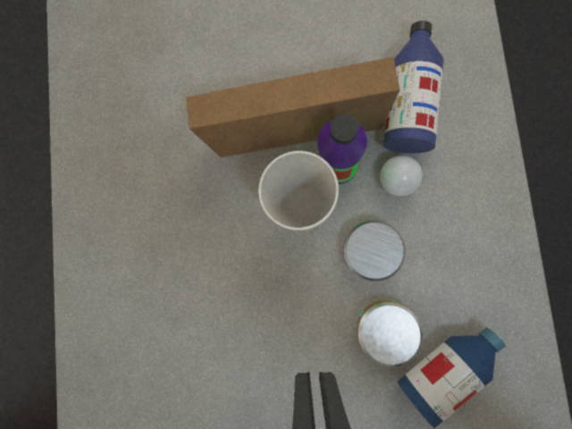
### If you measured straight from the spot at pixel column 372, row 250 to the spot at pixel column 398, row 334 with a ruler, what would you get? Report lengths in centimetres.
11.7

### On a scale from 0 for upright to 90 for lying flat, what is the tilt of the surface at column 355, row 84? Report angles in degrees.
90

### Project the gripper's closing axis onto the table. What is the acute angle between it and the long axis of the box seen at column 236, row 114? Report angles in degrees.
7

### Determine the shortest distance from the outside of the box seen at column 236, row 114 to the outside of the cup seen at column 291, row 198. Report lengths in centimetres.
5.4

